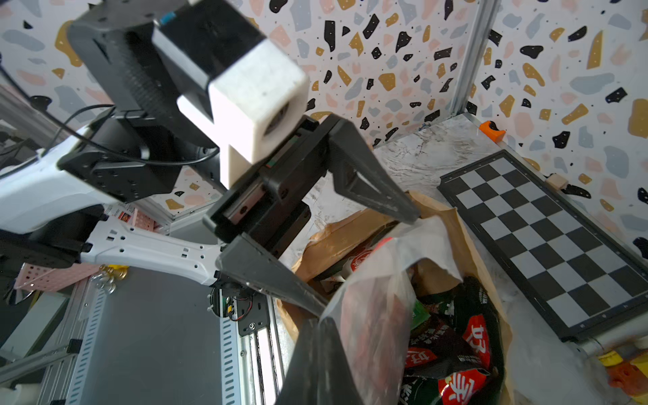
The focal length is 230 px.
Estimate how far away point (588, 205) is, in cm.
50.2
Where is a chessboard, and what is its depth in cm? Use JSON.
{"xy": [579, 276], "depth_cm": 40.2}
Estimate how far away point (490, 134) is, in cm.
64.6
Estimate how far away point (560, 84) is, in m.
0.48
